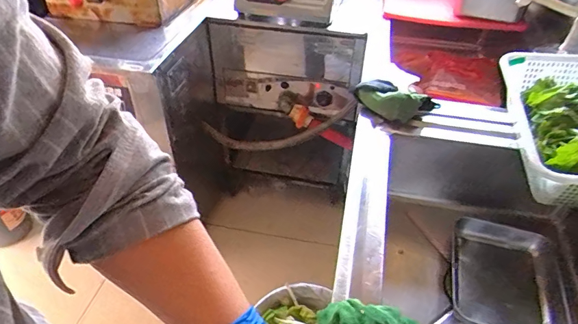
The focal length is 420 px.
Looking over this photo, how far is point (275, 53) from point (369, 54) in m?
0.337

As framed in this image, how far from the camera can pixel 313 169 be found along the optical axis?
1.790m

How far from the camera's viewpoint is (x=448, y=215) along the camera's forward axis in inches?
37.26

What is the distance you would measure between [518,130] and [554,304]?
35.1 cm

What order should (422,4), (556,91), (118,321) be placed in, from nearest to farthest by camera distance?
1. (556,91)
2. (118,321)
3. (422,4)

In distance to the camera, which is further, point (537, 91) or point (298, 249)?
point (298, 249)

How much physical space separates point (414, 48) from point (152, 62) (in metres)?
1.142

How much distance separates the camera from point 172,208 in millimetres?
304

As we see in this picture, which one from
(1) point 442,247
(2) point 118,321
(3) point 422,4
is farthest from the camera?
(3) point 422,4

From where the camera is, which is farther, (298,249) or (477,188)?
(298,249)

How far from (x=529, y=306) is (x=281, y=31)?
107.7cm

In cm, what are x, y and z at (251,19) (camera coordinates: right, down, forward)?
(-12.5, -48.0, 139.6)

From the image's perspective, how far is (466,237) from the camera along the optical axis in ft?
2.973

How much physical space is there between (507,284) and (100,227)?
31.94 inches

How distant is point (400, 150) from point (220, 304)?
2.400ft

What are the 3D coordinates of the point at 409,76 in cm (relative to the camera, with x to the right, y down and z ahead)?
(37.8, -26.8, 130.6)

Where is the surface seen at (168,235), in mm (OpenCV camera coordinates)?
(-88, 53, 301)

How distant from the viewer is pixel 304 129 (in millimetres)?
1526

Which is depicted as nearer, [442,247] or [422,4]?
[442,247]

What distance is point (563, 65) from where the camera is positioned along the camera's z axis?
92.4 cm

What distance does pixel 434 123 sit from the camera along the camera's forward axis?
0.945 m

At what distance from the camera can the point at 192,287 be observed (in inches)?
11.84

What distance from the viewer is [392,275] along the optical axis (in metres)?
0.868
